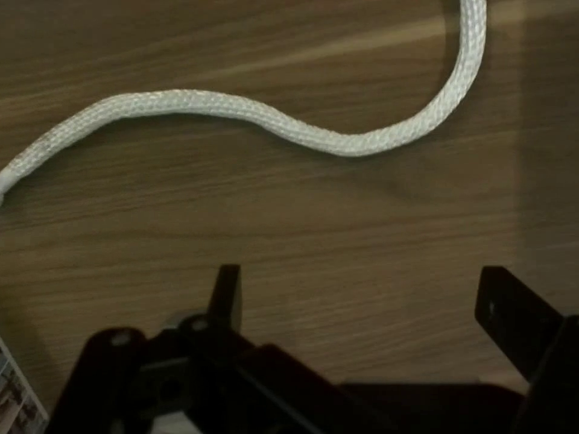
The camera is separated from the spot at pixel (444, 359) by 13.8 inches.
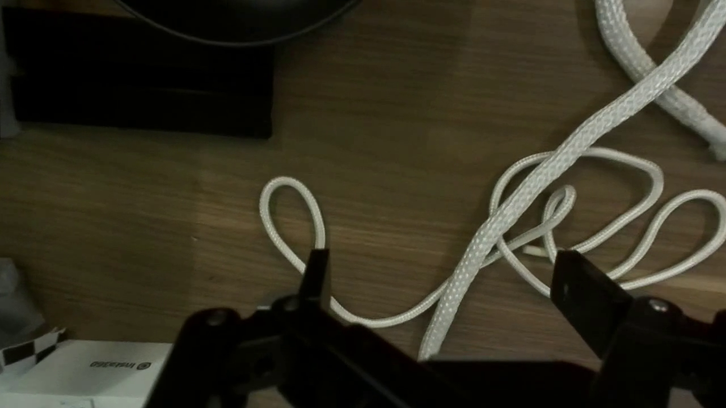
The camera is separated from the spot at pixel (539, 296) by 11.7 inches.
